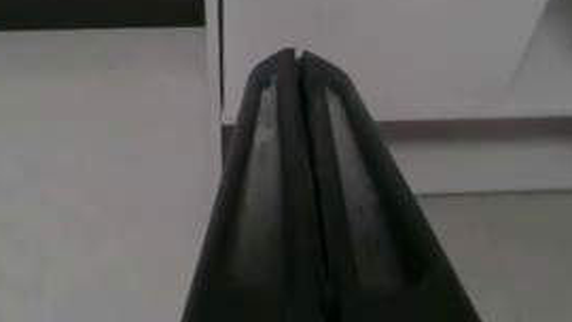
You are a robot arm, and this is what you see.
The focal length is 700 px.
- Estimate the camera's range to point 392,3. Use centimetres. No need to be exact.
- ~54 centimetres.
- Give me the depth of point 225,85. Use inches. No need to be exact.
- ~23 inches.
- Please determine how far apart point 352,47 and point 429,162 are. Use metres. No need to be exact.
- ~0.26 metres.
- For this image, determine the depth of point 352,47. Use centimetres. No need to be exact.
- ~58 centimetres.
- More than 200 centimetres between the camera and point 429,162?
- No.
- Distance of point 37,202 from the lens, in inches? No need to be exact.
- ~29 inches.
